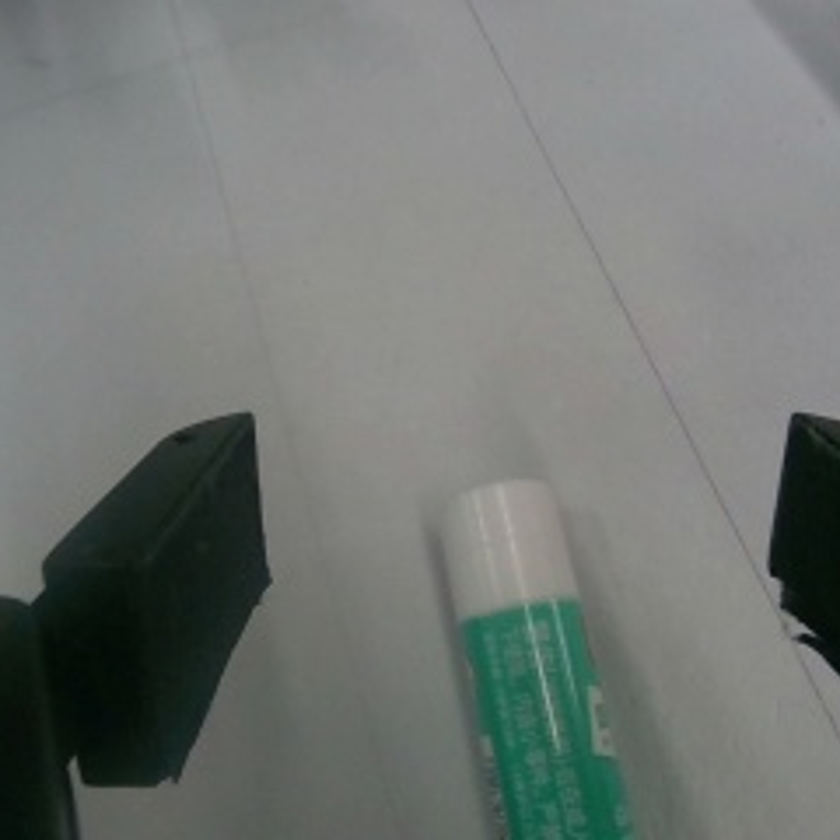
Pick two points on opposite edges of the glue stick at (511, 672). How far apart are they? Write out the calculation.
True size ≈ 2.3 cm
Endpoints: (470, 682), (589, 654)
Size in the image = √((589 - 470)² + (682 - 654)²) = 122 px
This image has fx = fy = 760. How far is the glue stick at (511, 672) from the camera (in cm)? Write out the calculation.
Depth = focal length · true size / size in the image = 760 · 2.3 / 122 = 14.3 cm
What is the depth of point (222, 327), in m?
0.205
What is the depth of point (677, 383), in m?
0.188
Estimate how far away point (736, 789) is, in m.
0.154
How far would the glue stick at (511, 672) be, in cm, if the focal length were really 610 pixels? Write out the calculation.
Depth = focal length · true size / size in the image = 610 · 2.3 / 122 = 11.5 cm
